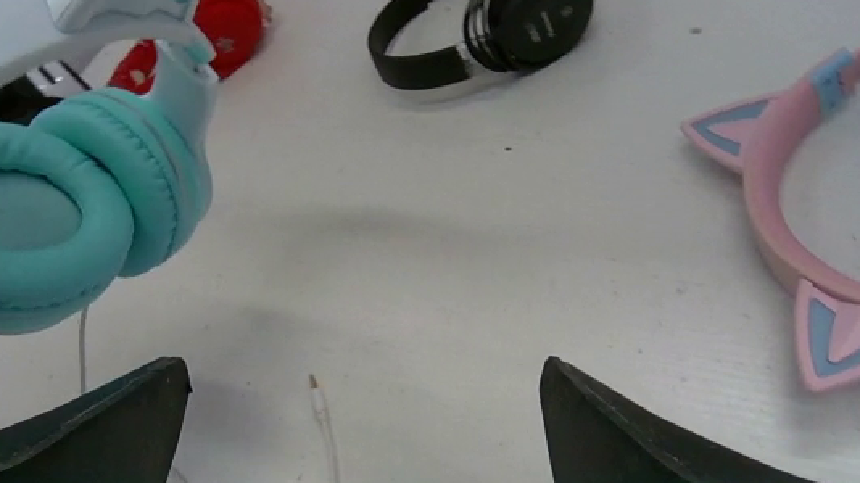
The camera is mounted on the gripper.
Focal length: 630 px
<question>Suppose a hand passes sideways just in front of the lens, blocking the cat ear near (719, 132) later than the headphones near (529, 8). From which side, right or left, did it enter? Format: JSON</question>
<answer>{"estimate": "left"}</answer>
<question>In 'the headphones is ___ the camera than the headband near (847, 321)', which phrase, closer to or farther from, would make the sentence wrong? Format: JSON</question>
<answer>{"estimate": "closer to"}</answer>
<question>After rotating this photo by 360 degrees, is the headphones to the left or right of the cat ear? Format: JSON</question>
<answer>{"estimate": "left"}</answer>
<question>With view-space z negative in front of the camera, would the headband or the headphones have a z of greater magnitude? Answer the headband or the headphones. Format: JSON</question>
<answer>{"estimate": "the headphones"}</answer>
